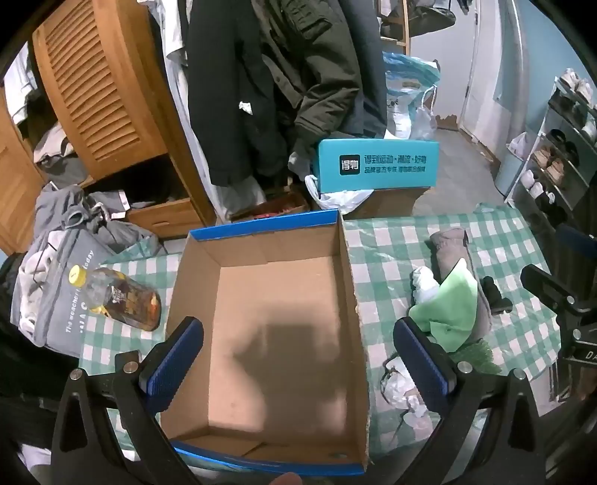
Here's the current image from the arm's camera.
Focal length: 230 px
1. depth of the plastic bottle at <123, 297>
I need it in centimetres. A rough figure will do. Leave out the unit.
27
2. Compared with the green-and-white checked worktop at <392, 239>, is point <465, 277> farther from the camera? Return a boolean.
false
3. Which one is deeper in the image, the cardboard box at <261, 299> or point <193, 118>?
point <193, 118>
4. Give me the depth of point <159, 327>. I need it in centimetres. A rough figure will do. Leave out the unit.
36
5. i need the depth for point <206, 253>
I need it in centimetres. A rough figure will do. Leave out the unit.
36
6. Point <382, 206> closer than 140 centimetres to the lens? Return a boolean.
true
